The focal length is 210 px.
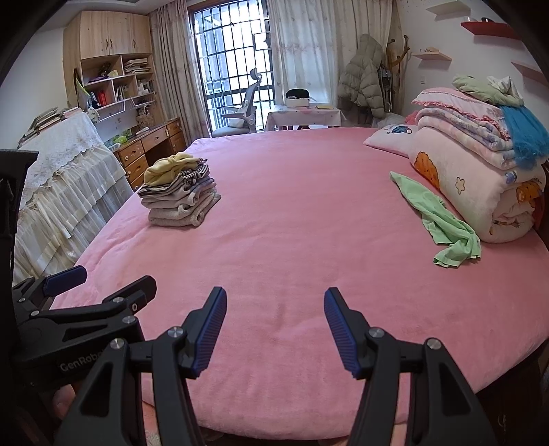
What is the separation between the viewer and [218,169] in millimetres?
1021

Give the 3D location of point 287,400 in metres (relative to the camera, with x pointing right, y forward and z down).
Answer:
(0.020, 0.279, 0.282)

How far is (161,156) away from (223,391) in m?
2.52

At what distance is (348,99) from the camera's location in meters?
1.76

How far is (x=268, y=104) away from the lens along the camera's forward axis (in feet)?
7.33

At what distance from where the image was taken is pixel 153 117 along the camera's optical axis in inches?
81.02

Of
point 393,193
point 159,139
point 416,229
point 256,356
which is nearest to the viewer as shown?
point 256,356

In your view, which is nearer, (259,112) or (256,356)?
(256,356)

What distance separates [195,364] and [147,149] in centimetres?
221.4

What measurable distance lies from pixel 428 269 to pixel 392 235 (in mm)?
159

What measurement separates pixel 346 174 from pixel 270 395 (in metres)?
0.86

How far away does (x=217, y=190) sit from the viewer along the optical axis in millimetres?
849

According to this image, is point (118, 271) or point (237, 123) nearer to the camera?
point (118, 271)

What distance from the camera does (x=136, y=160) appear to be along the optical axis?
4.986 ft

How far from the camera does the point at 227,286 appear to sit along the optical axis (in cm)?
48.6

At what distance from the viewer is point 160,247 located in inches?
24.09

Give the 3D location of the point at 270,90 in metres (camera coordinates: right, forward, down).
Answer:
(-0.057, 2.119, -1.780)

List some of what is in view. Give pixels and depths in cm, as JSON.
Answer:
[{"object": "pink bed", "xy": [291, 247], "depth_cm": 57.0}, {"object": "crumpled light green garment", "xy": [442, 223], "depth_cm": 51.5}, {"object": "chair", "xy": [240, 110], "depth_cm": 197.9}]
